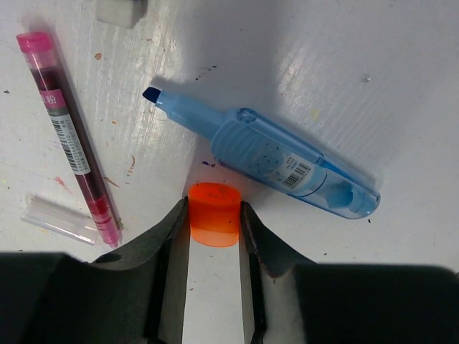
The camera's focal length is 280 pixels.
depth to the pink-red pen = 11.9 centimetres
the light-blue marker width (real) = 2.5 centimetres
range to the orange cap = 13.6 centimetres
